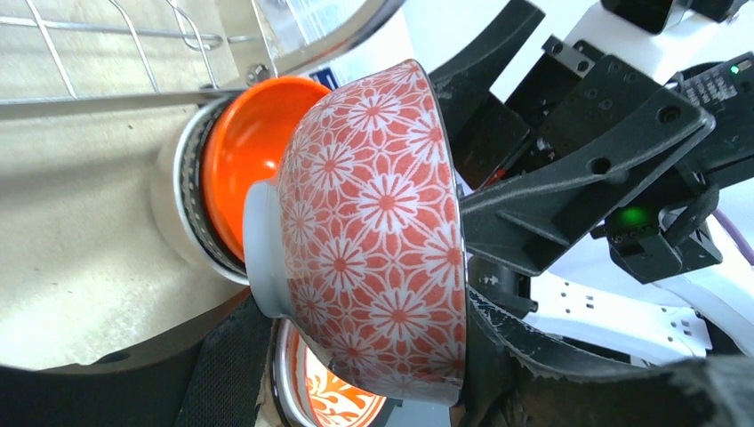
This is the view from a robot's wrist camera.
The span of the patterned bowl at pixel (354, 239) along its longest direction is 3.4 in.
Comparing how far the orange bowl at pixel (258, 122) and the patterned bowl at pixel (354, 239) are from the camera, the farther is the orange bowl.
